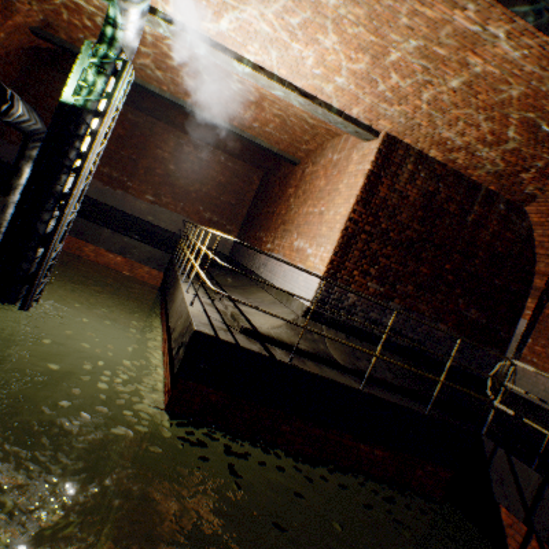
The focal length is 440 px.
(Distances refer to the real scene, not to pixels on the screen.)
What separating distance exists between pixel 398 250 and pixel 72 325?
1142cm

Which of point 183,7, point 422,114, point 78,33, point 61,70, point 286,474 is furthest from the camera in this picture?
point 61,70

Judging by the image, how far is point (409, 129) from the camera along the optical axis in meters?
8.34

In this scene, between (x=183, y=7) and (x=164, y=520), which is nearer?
(x=164, y=520)

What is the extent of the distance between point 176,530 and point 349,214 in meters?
6.09

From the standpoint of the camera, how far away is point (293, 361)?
21.4ft

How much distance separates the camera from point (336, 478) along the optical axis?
6.85 metres

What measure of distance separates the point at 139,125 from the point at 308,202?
9043 millimetres

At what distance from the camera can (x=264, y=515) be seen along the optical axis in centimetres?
662

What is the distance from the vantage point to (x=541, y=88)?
228 inches

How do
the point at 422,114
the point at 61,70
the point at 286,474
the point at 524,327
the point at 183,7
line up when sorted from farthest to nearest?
1. the point at 61,70
2. the point at 524,327
3. the point at 422,114
4. the point at 183,7
5. the point at 286,474

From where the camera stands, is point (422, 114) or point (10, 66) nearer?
point (422, 114)

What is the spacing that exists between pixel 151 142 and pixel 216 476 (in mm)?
13852

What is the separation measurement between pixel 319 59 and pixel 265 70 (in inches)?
45.3

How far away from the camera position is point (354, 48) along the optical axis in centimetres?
672

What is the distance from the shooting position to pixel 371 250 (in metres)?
8.92

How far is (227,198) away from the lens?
58.8 ft

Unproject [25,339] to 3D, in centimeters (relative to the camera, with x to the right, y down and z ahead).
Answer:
(-836, 216, 1444)

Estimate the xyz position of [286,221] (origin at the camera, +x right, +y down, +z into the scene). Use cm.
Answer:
(30, -152, 1239)

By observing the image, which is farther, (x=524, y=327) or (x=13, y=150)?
(x=13, y=150)

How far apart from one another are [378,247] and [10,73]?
1302cm

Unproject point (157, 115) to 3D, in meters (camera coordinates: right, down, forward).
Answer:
(-4.51, -6.07, 16.39)

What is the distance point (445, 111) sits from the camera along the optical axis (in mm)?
7487
